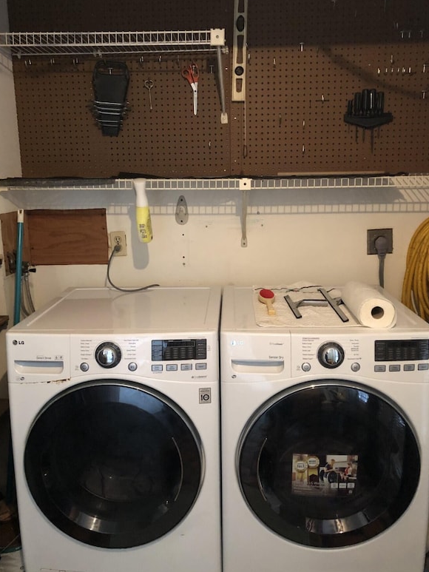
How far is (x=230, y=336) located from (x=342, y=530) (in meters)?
0.74

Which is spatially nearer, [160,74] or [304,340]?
[304,340]

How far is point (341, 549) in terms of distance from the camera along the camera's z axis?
158cm

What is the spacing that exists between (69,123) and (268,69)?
86 cm

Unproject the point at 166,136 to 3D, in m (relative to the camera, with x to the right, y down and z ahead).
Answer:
(-0.21, -0.63, 2.01)

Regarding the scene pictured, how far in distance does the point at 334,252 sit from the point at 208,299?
2.05 ft

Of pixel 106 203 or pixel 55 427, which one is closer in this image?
pixel 55 427

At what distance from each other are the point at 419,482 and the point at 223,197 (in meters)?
1.30

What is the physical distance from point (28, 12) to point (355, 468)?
213 cm

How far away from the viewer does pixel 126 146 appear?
2019 mm

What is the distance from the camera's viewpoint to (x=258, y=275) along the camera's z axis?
2.13 m

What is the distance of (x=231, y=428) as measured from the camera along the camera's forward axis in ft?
5.01

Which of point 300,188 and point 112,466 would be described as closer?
point 112,466

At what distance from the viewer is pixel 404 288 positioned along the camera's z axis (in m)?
2.02

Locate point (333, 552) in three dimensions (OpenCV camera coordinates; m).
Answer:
(0.39, 0.88, 1.58)

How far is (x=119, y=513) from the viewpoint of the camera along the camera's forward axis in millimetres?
1596

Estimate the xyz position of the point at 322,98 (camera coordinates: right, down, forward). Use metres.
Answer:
(0.45, -0.77, 1.95)

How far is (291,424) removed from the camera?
1507 mm

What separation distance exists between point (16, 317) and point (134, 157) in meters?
0.83

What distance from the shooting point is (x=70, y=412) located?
4.99 feet

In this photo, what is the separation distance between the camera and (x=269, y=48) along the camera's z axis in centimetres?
192
